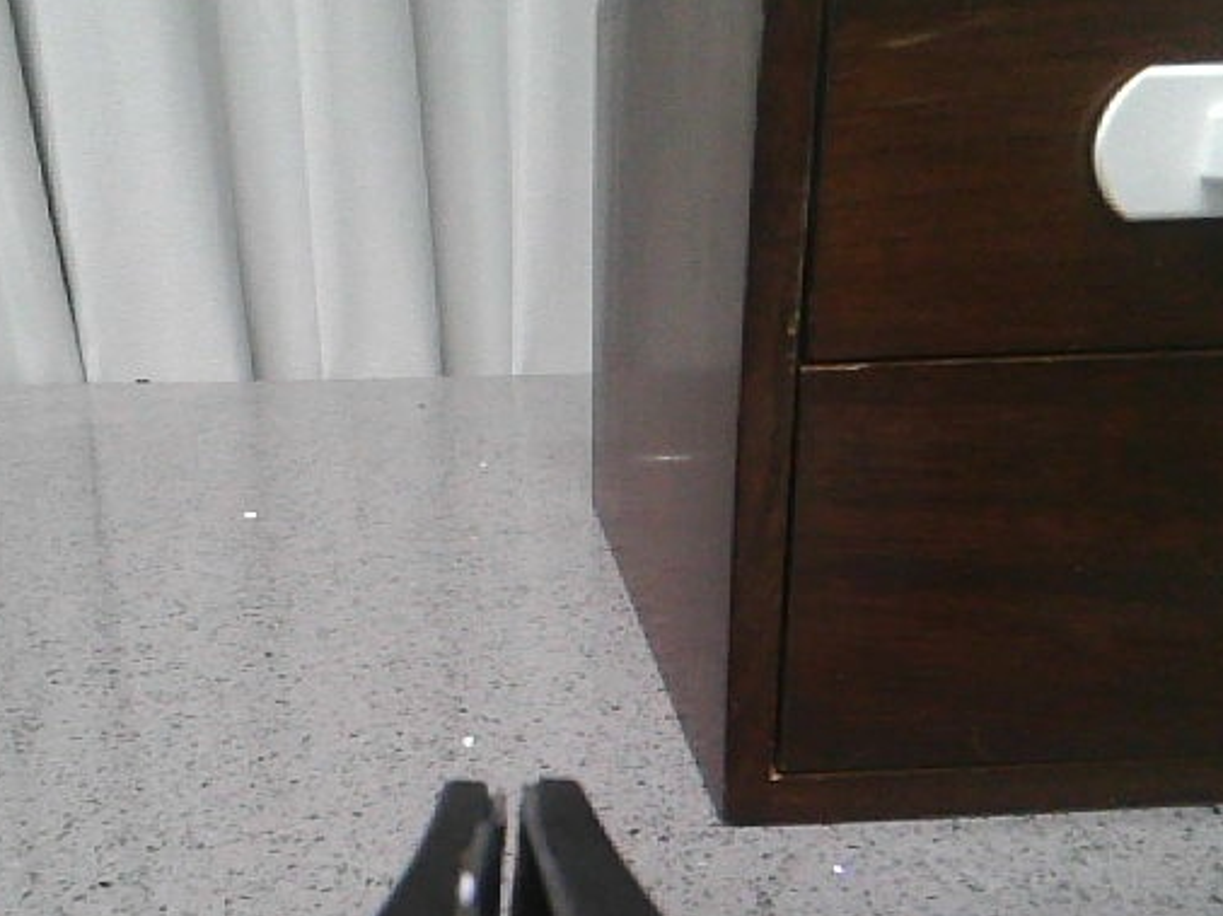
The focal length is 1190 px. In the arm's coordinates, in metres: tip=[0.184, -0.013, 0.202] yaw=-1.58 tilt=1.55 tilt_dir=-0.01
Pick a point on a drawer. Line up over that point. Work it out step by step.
Drawer: pixel (1040, 177)
Going straight down, the gripper lands: below the picture
Gap right in the picture ≈ 0.112 m
Gap up in the picture ≈ 0.159 m
Picture right, in the arm's axes = (cos(yaw), sin(yaw)) = (cos(-1.58), sin(-1.58)) = (-0.009, -1.000)
Picture up, in the arm's axes = (-sin(yaw), cos(yaw)) = (1.000, -0.009)
Move = gap right × picture right + gap up × picture up = 0.112 × (-0.009, -1.000) + 0.159 × (1.000, -0.009) = (0.158, -0.113) m
New position = tip + move = (0.184, -0.013) + (0.158, -0.113) = (0.342, -0.126) m
Distance to move = √(0.158² + (-0.113)²) = 0.194 m
Lined up already (within 0.02 m)? 0.194 ≥ 0.02, so no
